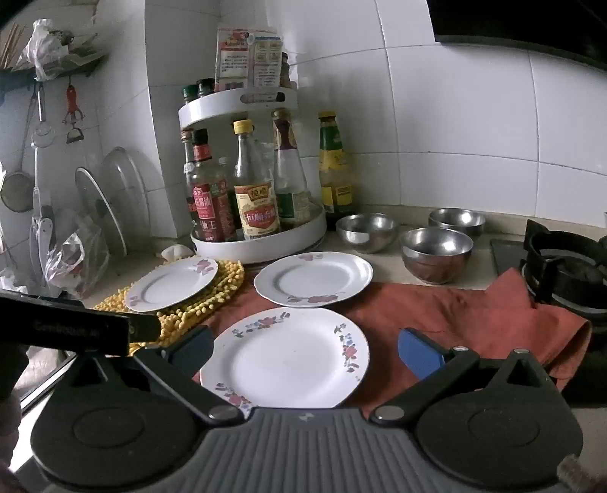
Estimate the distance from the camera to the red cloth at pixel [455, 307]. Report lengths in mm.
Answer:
324
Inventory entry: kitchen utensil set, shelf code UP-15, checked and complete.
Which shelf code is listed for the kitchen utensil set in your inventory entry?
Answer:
The shelf code listed is UP-15.
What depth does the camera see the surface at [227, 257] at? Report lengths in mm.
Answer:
499
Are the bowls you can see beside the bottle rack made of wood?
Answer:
No, those bowls are shiny, silver-coloured metal rather than wood.
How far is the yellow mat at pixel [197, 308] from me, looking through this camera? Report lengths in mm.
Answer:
381
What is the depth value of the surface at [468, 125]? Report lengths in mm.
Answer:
473
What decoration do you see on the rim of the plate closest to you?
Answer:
It has a floral pattern of pinkish flowers and leaves.
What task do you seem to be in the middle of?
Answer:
I seem to be handling or arranging dishes on a kitchen counter.
